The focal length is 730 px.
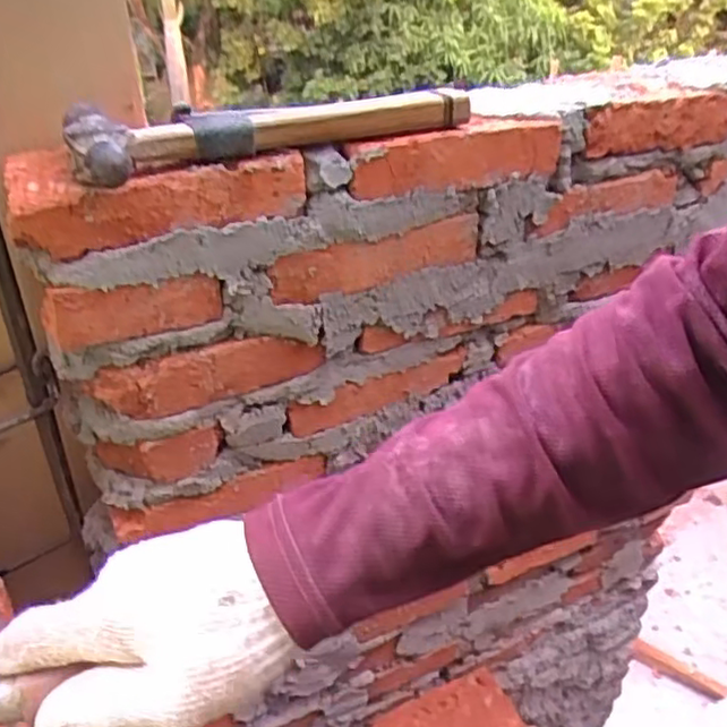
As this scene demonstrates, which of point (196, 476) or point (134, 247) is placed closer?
point (134, 247)

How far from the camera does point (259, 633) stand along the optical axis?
306 mm

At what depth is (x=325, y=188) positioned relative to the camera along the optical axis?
544mm

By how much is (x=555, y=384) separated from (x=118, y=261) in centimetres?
31.4

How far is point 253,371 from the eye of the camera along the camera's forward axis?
1.974 ft

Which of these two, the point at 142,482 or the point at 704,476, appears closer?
the point at 704,476

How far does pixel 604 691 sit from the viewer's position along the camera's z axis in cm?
137.1

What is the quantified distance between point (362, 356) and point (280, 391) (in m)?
0.083

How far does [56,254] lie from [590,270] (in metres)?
0.486

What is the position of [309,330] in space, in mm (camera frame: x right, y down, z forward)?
(-44, -27, 595)

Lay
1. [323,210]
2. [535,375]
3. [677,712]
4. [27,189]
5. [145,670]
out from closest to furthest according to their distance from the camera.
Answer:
[145,670] < [535,375] < [27,189] < [323,210] < [677,712]

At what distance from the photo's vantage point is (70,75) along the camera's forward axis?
0.573m

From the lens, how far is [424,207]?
59.0cm

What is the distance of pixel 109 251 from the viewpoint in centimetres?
49.4

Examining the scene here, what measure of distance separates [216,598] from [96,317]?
0.271 m

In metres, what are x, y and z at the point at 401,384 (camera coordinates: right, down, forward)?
(0.036, 0.020, 0.694)

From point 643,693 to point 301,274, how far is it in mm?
2380

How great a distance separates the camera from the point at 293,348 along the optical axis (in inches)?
23.74

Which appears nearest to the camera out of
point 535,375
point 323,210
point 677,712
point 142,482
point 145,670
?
point 145,670

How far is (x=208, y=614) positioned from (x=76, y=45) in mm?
447

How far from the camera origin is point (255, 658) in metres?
0.306

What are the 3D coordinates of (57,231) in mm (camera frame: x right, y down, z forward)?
(-199, -86, 475)

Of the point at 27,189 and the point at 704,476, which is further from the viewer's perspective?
the point at 27,189
